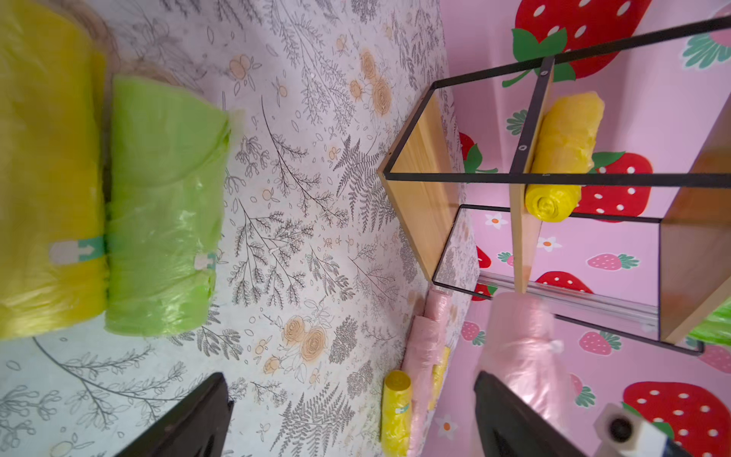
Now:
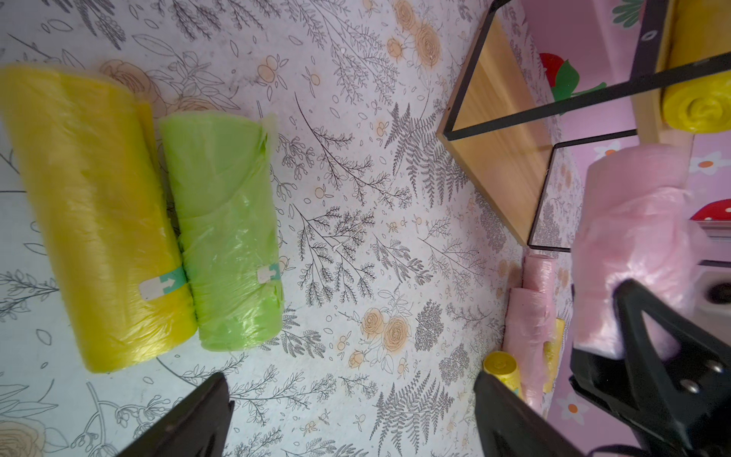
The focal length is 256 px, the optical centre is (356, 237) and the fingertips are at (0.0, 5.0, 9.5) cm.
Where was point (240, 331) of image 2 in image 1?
[162, 315]
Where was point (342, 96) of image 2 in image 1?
[304, 114]
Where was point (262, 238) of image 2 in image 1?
[207, 224]
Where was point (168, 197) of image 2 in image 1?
[103, 158]
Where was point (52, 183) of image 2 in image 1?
out of view
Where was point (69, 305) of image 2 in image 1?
out of view
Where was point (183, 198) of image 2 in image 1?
[126, 164]
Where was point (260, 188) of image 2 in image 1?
[216, 176]
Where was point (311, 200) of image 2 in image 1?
[257, 200]
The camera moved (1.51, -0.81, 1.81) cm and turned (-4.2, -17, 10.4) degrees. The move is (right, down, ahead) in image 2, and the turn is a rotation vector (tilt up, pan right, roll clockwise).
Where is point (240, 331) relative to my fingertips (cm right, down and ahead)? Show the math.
Match in image 1: (162, 315)
Lens distortion: small
With the camera's turn undone = (162, 315) rotated by (4.2, 17, -10.4) degrees = (276, 307)
Shift in x = 276 - 240 = 36 px
Pixels from centre = 276 - 356 = -80 px
Depth = (focal length · move right - pixels from centre · move ahead) / shift = (256 · 1.51 - (-80) · 1.81) / 36 = (386.56 - (-144.8)) / 36 = 531.36 / 36 = 14.8 cm
Right of the camera ≈ -6.7 cm
Down from the camera ≈ 5.1 cm
From the fingertips = (right, down, depth) - fingertips = (-6.7, 5.1, 14.8) - (0.0, 5.0, 9.5) = (-6.7, 0.1, 5.3) cm
Would the fingertips close on that exact spot? no
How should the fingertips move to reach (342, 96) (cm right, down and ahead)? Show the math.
Match in image 1: (304, 114)
Lens distortion: small, but non-square pixels can throw off triangulation
Estimated depth ≈ 23.4 cm
Right of the camera ≈ -1.3 cm
Down from the camera ≈ -12.0 cm
From the fingertips = (right, down, depth) - fingertips = (-1.3, -12.0, 23.4) - (0.0, 5.0, 9.5) = (-1.3, -17.0, 13.9) cm
Would the fingertips close on that exact spot? no
